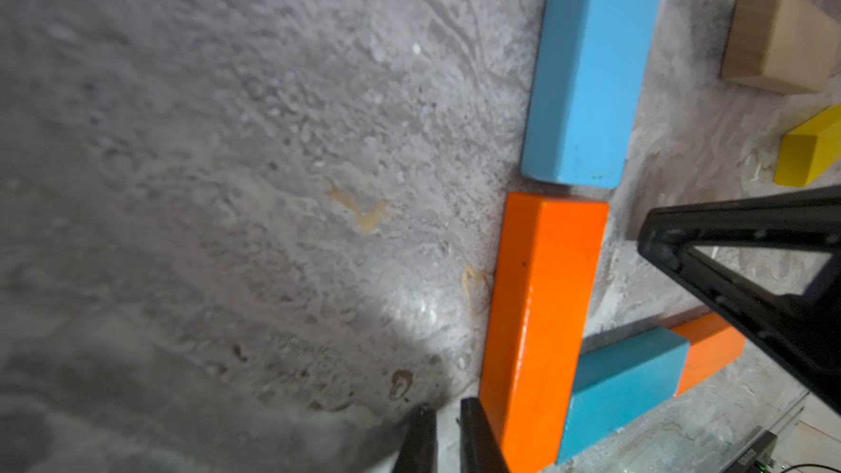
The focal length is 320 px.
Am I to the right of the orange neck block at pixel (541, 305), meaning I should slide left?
No.
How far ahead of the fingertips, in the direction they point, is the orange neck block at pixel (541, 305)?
0.3 inches.
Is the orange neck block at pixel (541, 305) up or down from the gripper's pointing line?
Up.
